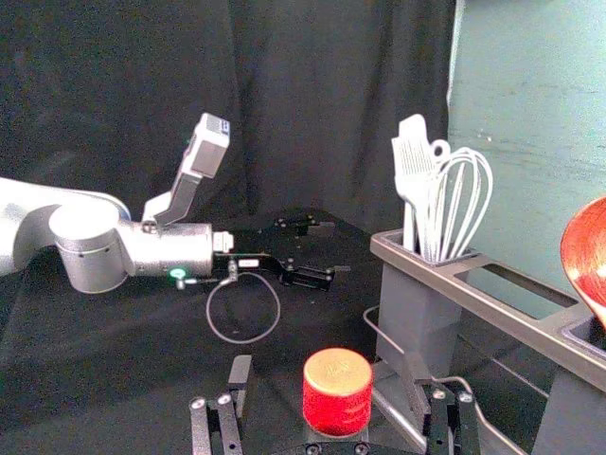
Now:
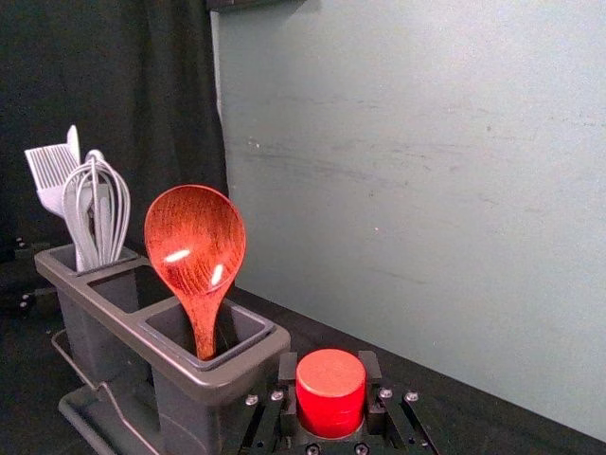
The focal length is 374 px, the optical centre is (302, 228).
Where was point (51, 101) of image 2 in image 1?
[302, 90]
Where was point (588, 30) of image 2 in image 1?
out of view
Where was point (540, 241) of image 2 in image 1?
out of view
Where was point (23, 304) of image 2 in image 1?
[328, 278]
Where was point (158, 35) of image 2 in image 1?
[401, 23]
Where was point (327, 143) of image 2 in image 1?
[591, 140]
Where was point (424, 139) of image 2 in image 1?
out of view
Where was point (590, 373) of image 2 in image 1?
out of view
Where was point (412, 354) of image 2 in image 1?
out of view
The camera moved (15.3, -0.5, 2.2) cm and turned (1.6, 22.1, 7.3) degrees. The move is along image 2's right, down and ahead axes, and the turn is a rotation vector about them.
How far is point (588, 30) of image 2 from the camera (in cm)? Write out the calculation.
Same point in image 1: out of view, so can't triangulate
Depth ≈ 48.8 cm
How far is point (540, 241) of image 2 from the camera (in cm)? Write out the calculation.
Same point in image 1: out of view, so can't triangulate
Depth ≈ 58.5 cm
